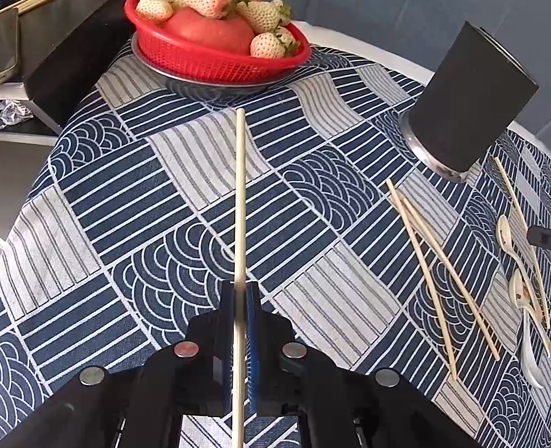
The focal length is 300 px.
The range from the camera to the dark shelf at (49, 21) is 18.9 cm.
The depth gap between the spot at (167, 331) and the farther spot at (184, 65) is 4.3 cm.
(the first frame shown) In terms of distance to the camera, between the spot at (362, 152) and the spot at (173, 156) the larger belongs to the spot at (362, 152).
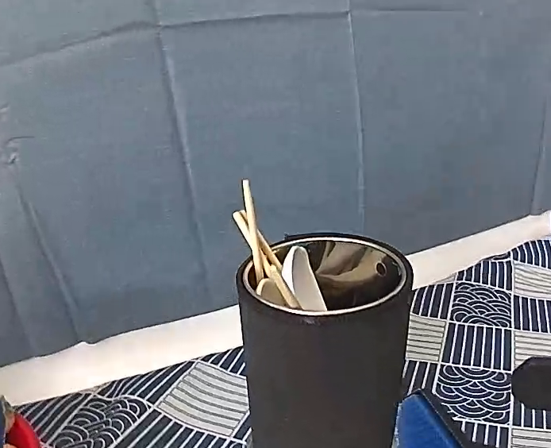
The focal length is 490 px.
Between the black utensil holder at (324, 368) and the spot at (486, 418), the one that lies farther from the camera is the spot at (486, 418).
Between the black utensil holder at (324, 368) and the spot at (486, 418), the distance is 20.9 cm.
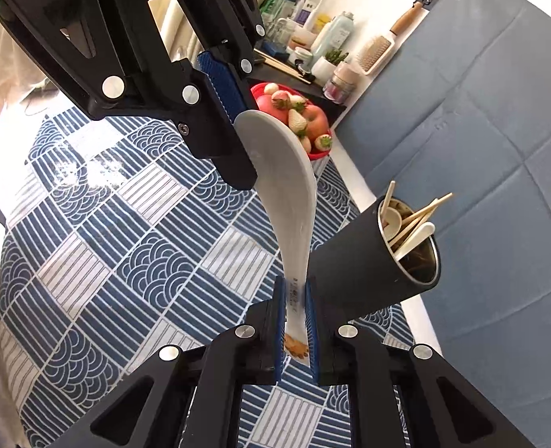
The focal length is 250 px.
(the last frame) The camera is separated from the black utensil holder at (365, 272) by 21.3 cm.
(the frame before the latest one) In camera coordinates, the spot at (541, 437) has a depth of 33.7 cm.
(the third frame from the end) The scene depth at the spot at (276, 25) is 23.0 cm.
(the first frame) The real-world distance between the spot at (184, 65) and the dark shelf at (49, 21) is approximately 17.6 cm.
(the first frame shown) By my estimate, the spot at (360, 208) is 25.3 cm from the camera.
